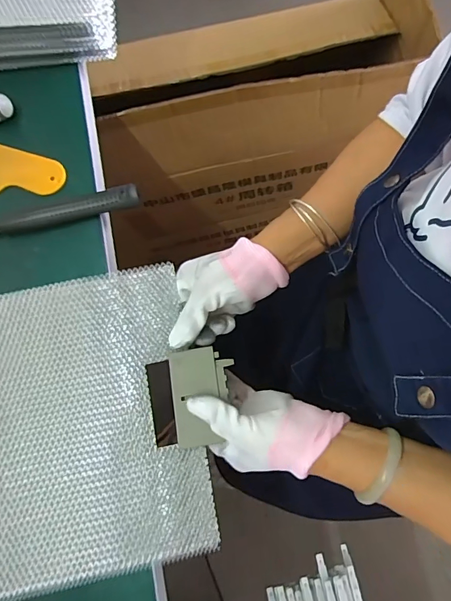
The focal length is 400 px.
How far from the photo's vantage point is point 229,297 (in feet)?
1.159

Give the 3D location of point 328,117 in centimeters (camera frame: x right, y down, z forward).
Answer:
(14.5, -25.5, 53.6)

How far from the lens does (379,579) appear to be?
3.290 feet

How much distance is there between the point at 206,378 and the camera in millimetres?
367

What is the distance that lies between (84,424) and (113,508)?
0.075 meters

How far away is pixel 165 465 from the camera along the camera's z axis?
35.7 centimetres

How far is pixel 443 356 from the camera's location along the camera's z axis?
8.94 inches

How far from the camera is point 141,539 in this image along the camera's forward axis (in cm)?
34.3

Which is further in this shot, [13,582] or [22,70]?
[22,70]

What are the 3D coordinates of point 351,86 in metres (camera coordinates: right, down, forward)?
(0.163, -0.274, 0.490)

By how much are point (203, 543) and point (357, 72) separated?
535 millimetres

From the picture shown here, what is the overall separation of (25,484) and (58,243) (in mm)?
215

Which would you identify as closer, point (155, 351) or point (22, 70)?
point (155, 351)

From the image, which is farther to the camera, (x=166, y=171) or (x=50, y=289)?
(x=166, y=171)

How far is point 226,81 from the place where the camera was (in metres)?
0.615

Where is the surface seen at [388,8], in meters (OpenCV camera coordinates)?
(0.256, -0.456, 0.589)

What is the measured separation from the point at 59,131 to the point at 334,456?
0.418 meters

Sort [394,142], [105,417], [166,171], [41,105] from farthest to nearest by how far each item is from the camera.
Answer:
[166,171]
[41,105]
[105,417]
[394,142]

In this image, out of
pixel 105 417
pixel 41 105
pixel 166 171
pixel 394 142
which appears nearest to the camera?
pixel 394 142

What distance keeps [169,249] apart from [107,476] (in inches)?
21.58

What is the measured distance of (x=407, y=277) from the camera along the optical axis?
0.810ft

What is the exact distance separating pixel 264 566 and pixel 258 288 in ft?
3.355

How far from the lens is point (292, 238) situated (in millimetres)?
356
